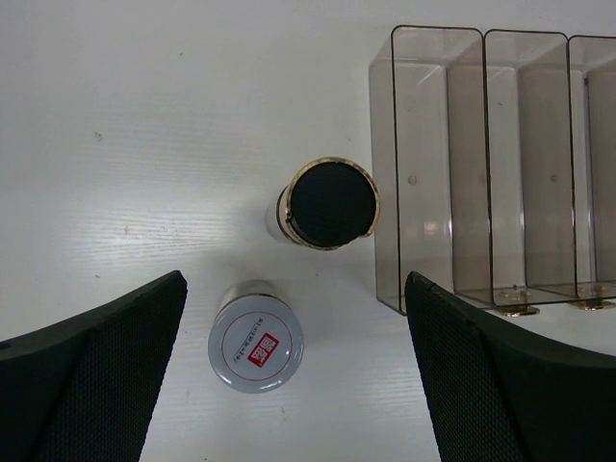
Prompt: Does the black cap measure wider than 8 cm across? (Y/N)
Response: N

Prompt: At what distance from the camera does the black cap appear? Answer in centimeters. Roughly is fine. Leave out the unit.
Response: 17

